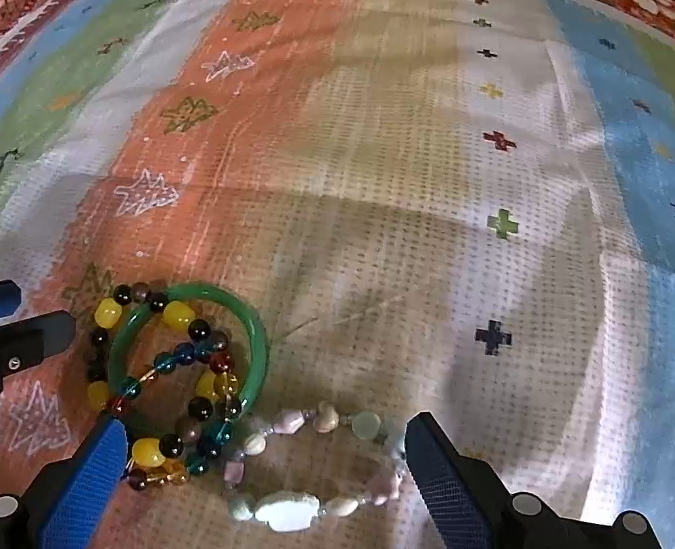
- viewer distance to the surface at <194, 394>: 16.0 centimetres
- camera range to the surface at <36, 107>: 27.2 centimetres
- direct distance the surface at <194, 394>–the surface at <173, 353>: 1.9 centimetres
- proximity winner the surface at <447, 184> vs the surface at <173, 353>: the surface at <173, 353>
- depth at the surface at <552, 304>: 17.1 centimetres
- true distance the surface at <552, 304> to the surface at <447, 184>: 7.9 centimetres
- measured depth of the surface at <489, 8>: 32.1 centimetres
